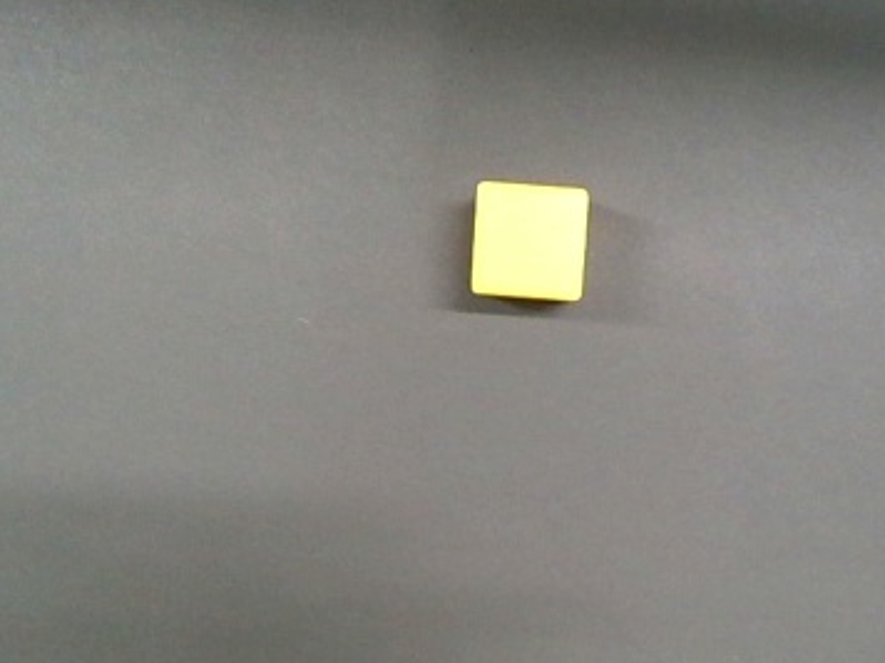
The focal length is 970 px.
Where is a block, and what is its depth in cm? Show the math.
Position in the image: (533, 229)
Opposite edges: (525, 297), (533, 185)
Size in the image = √((533 − 525)² + (297 − 185)²) = 112 px
Actual size ≈ 5.0 cm
Depth = focal length × actual size ÷ size in the image = 970 × 5.0 ÷ 112 = 43.3 cm
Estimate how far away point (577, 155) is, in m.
0.473
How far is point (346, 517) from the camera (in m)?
0.499
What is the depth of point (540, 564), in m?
0.501
